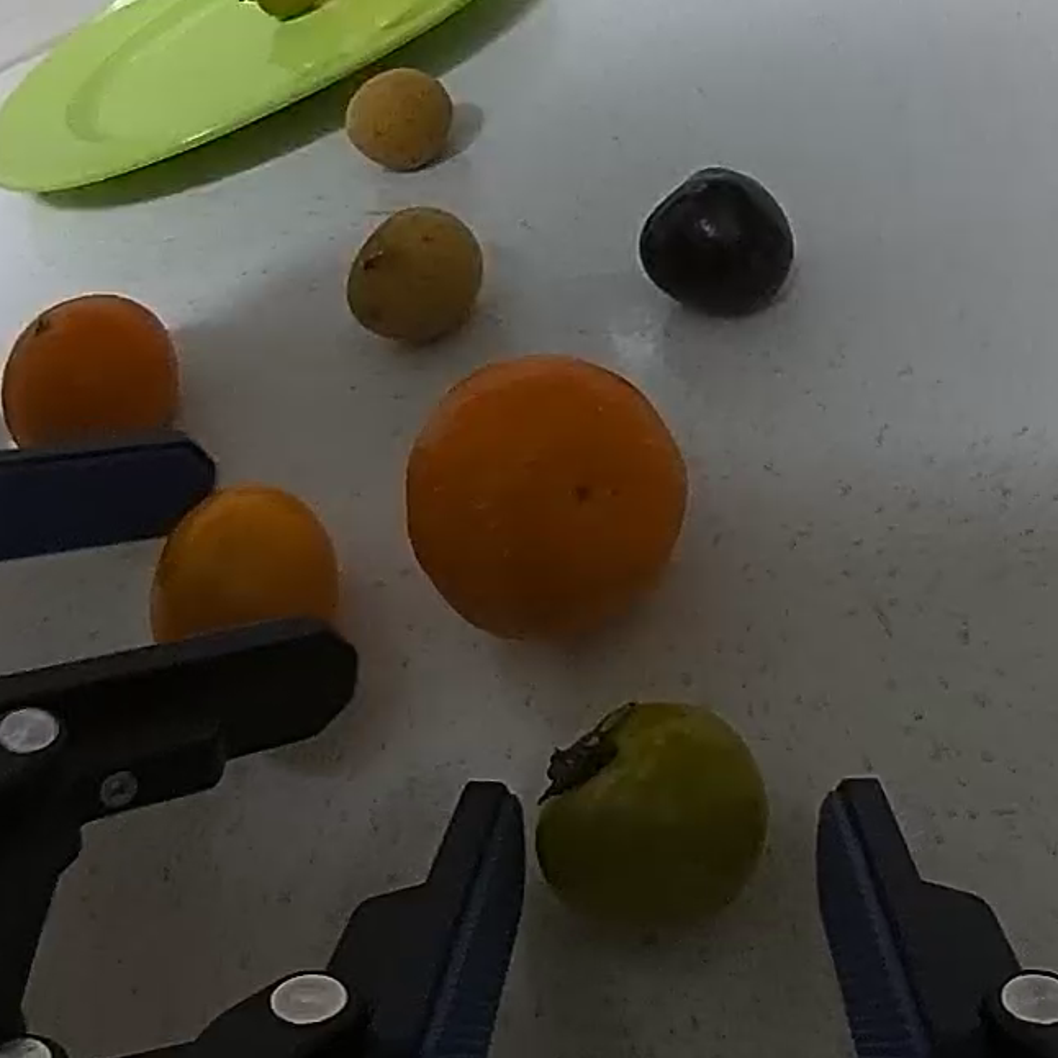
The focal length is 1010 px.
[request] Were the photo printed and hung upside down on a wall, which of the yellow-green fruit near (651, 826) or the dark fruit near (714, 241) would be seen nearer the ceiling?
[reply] the yellow-green fruit
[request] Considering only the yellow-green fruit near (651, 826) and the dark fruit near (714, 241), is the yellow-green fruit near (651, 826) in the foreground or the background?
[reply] the foreground
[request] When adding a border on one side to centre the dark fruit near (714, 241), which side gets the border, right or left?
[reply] right
